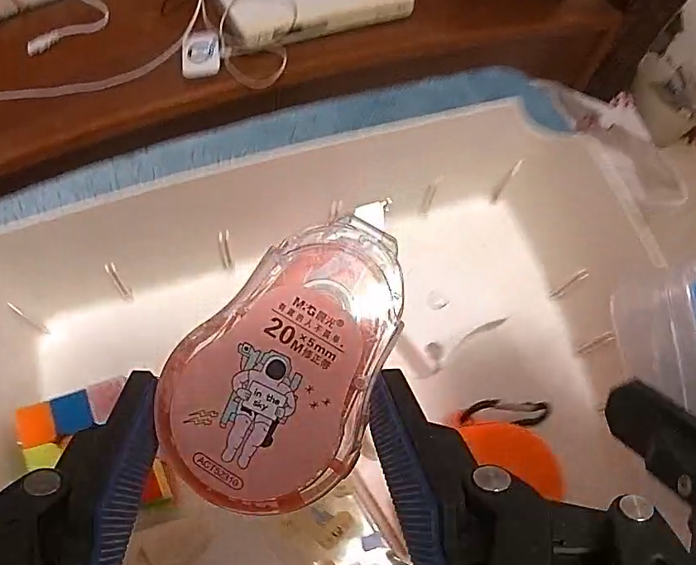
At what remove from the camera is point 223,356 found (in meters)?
0.111

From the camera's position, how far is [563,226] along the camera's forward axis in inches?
10.60

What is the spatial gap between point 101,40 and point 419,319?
0.778 m

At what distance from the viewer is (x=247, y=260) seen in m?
0.274

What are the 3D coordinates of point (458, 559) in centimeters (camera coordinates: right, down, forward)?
(1.8, 4.1, 6.7)

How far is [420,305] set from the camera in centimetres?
26.0

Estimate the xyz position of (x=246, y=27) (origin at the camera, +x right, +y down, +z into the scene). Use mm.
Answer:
(-147, -395, 706)

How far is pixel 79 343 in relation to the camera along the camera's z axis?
0.244 m

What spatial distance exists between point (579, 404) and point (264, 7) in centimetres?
73.7

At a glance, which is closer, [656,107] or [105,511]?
[105,511]

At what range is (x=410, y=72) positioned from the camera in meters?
0.852

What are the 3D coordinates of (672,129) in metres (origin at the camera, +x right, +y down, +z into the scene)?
(0.974, -0.419, 1.225)

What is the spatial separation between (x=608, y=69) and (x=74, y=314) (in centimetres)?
137.2

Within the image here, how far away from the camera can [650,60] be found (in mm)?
1249

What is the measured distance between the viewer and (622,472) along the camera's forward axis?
9.86 inches

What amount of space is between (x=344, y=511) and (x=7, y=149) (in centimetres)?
71.9

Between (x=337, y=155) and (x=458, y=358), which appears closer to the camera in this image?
(x=337, y=155)

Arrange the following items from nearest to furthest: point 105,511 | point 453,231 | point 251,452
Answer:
point 105,511, point 251,452, point 453,231

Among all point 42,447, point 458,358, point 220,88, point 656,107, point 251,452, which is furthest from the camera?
point 656,107

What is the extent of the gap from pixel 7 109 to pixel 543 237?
31.08 inches

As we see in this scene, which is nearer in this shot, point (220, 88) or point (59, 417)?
point (59, 417)

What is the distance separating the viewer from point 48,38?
709 millimetres

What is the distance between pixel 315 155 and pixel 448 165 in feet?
0.281
